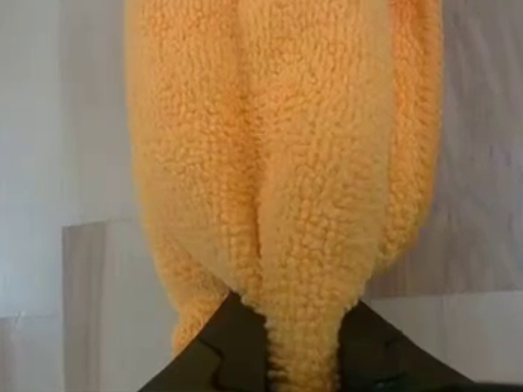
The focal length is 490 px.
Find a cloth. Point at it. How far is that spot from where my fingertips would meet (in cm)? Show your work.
Where the fingertips would meet: pixel (276, 293), depth: about 10.9 cm
Cloth: pixel (289, 164), depth: about 8.7 cm
Forward = object depth - fingertip depth = 8.7 - 10.9 = -2.2 cm
Right of the fingertips: about 0.0 cm
Down from the fingertips: about -2.7 cm
Straight-line distance = sqrt(forward^2 + right^2 + down^2) = sqrt((-2.2)^2 + 0.0^2 + (-2.7)^2) = 3.5 cm
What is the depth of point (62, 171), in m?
0.150
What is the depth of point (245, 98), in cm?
9.6
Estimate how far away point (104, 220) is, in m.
0.144
